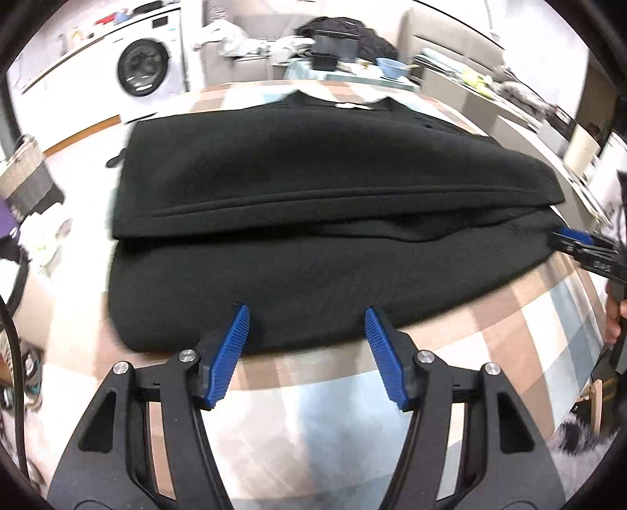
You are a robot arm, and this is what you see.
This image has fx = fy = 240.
* **the spot at (223, 372) distance from lens:** 75 mm
* **depth order the spot at (309, 281) vs the spot at (485, 132) - farther:** The spot at (485, 132)
* **line length the spot at (507, 274) to the black garment at (313, 235):** 168 mm
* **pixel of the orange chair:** Not found
